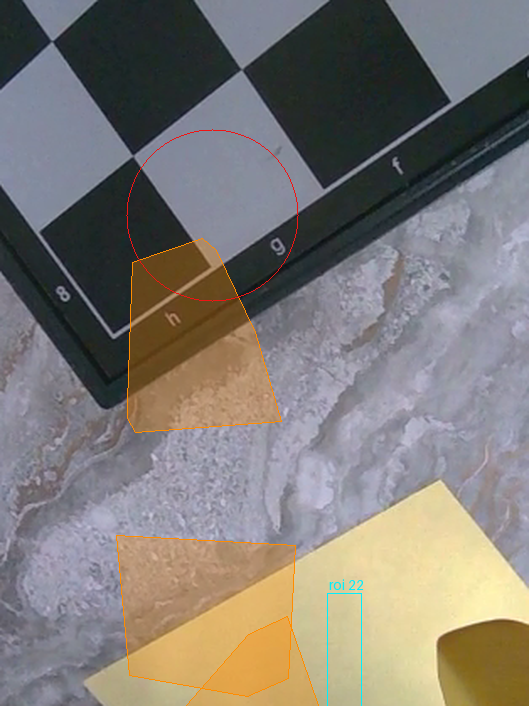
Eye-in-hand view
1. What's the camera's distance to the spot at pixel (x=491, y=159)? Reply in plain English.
17.2 cm.
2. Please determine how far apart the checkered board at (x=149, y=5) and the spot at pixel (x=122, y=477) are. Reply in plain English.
Around 17.9 cm.
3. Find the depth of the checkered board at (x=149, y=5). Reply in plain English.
I'd say 17.3 cm.
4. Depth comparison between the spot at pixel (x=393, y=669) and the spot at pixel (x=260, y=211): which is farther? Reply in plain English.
My answer is the spot at pixel (x=393, y=669).
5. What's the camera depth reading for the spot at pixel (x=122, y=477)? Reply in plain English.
Its depth is about 27.2 cm.
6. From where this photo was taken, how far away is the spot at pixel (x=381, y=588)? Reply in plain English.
27.0 cm, roughly.
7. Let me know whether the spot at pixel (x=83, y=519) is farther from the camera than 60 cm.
No
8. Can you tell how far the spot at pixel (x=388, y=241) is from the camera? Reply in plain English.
That's 22.5 cm.
